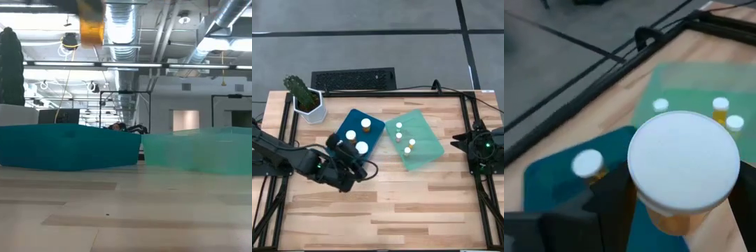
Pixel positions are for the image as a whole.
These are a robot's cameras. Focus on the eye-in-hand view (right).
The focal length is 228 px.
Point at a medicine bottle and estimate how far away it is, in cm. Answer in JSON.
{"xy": [682, 168], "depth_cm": 8.7}
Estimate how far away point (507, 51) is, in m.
2.69
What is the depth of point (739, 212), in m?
0.09
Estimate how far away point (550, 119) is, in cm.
49.8
